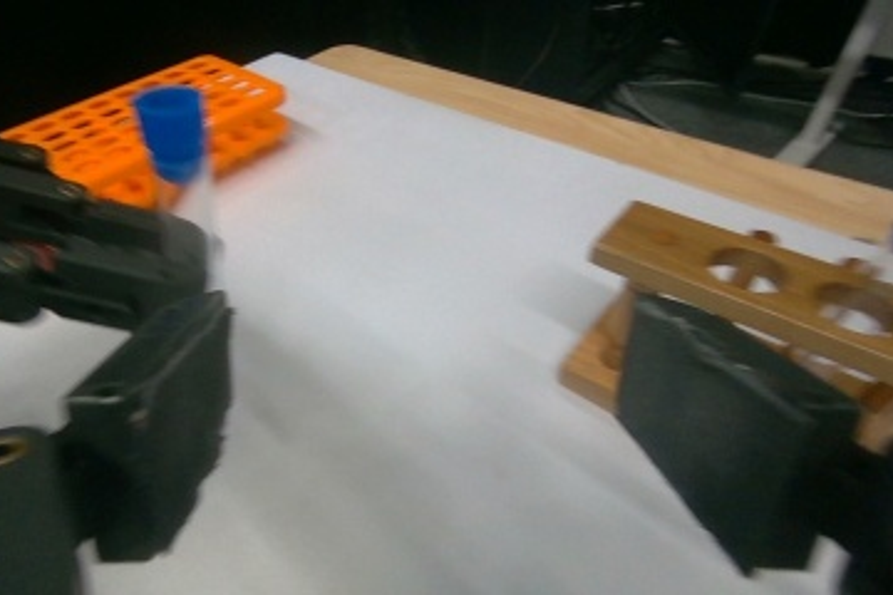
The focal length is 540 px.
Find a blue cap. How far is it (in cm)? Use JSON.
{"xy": [169, 105], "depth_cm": 12.2}
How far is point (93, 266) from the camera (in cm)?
13.9
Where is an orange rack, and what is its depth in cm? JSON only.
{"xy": [88, 137], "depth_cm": 38.3}
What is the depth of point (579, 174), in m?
0.370
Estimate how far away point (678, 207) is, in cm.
33.4
